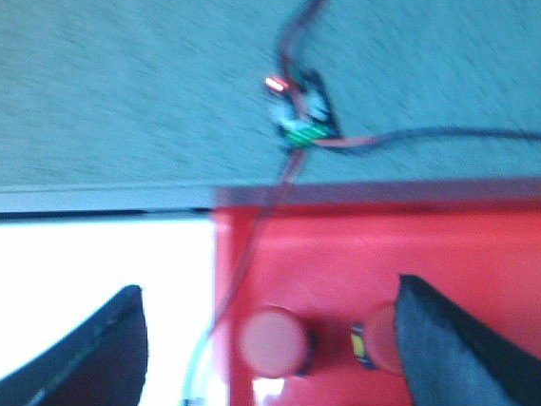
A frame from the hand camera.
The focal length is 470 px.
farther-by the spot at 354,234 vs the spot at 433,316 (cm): 25.2
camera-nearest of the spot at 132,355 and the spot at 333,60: spot at 132,355
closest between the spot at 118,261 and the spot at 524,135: spot at 524,135
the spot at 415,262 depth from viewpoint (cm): 33.4
